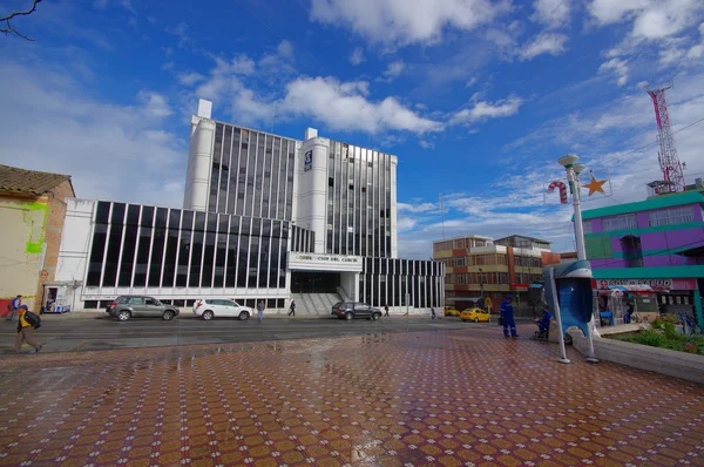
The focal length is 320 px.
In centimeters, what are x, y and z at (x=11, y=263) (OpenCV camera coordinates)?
(-2142, 188, 2028)

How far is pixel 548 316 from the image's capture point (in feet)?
48.2

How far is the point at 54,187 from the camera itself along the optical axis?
2284cm

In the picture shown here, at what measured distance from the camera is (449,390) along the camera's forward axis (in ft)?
22.2

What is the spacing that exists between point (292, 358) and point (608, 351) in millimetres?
9814

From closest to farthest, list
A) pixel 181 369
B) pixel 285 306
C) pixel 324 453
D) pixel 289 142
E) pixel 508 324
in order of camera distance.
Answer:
1. pixel 324 453
2. pixel 181 369
3. pixel 508 324
4. pixel 285 306
5. pixel 289 142

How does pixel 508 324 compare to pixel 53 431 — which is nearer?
pixel 53 431

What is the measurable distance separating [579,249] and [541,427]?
8.47 m

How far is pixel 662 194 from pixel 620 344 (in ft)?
122

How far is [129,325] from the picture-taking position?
17812 mm

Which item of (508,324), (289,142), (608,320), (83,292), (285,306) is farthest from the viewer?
(289,142)

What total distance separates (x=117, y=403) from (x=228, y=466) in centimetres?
350

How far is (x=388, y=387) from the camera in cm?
691

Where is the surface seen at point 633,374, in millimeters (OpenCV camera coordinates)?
(7203, 3624, 8273)

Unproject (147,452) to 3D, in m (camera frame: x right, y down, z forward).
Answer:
(-2.51, 2.68, 3.96)

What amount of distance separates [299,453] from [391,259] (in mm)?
39562

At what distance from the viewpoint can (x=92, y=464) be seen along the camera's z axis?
3641 millimetres

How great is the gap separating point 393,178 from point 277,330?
144 ft

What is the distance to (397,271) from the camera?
43156mm

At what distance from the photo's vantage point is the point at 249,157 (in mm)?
47719

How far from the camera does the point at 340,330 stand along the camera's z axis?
19453 mm

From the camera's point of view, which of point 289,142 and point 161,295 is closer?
point 161,295

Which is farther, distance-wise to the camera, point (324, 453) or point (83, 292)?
point (83, 292)
